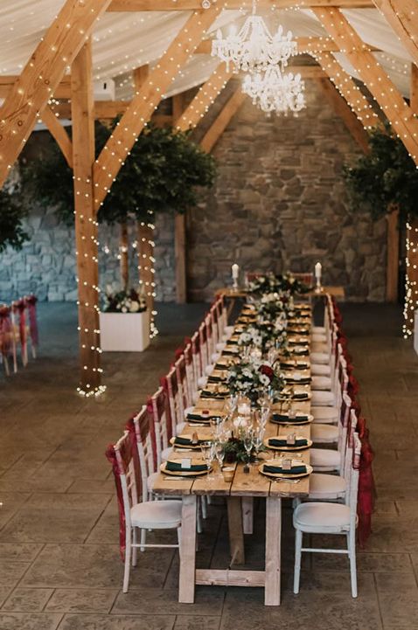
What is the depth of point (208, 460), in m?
6.172
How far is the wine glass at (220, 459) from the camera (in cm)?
611.7
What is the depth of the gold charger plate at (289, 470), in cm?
588.3
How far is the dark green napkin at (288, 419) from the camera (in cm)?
719.1
